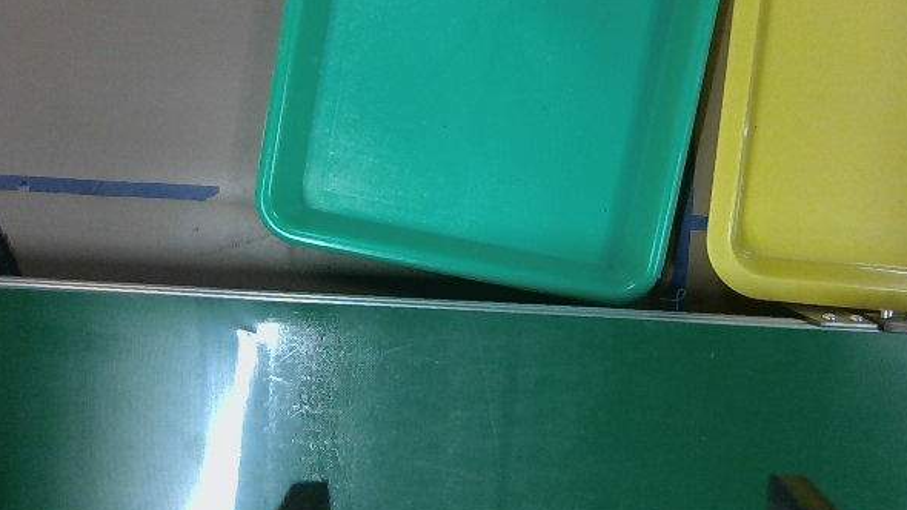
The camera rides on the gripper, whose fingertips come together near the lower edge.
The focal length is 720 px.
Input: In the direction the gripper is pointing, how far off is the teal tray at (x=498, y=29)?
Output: 304 millimeters
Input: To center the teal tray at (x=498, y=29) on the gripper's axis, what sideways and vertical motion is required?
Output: left 8 millimeters, then up 154 millimeters
